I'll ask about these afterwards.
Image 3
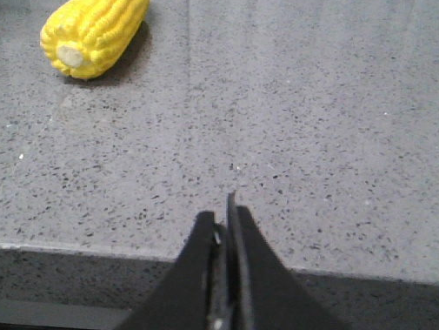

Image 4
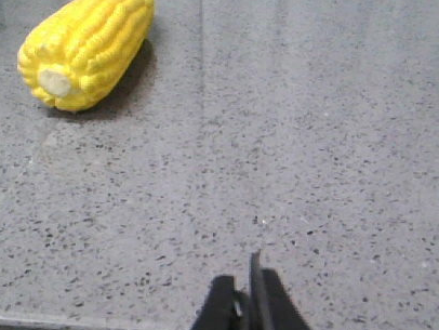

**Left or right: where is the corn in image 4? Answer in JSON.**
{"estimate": "left"}

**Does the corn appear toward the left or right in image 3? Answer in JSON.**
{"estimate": "left"}

